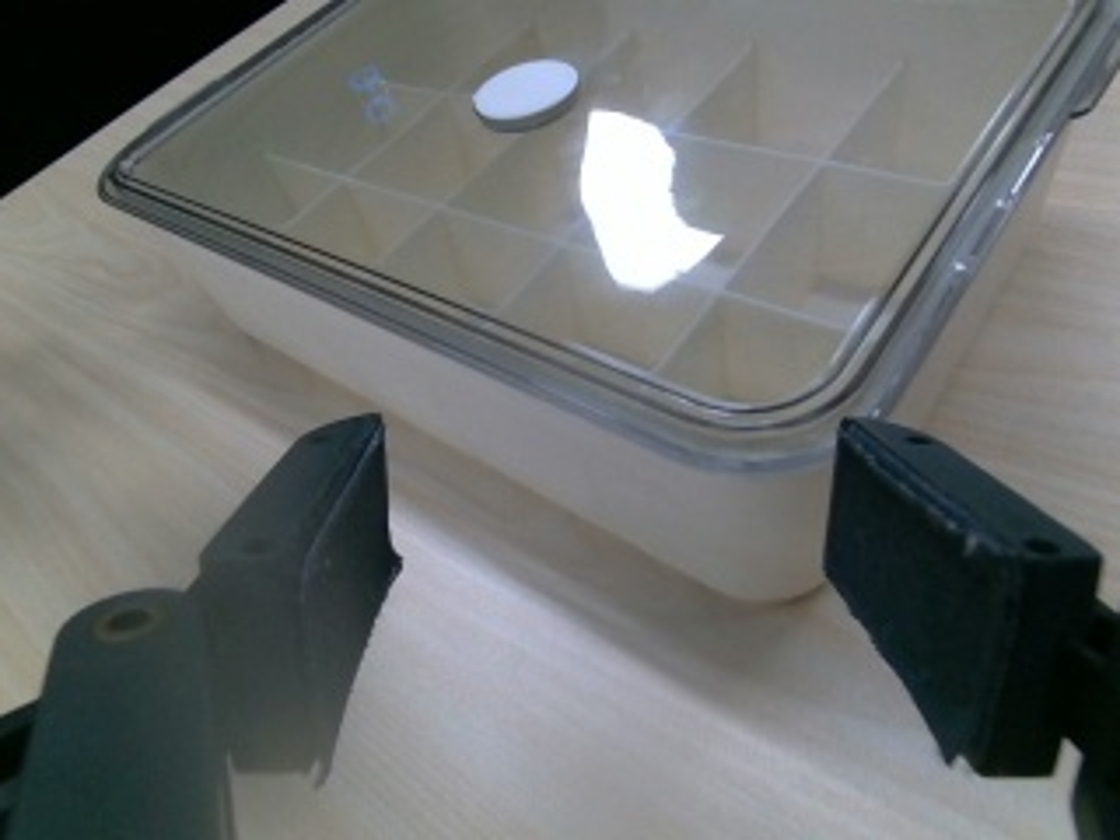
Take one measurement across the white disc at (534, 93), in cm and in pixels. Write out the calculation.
Physical size ≈ 3.5 cm
Edges: (477, 112), (580, 78)
Size in the image = √((580 - 477)² + (112 - 78)²) = 108 px
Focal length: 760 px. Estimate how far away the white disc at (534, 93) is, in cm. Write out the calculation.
Distance = focal length × physical size / size in the image = 760 × 3.5 / 108 = 24.6 cm
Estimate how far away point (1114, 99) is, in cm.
29.2
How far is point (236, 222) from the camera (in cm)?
23.3
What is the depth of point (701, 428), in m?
0.147
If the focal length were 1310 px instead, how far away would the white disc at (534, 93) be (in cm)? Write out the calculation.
Distance = focal length × physical size / size in the image = 1310 × 3.5 / 108 = 42.5 cm
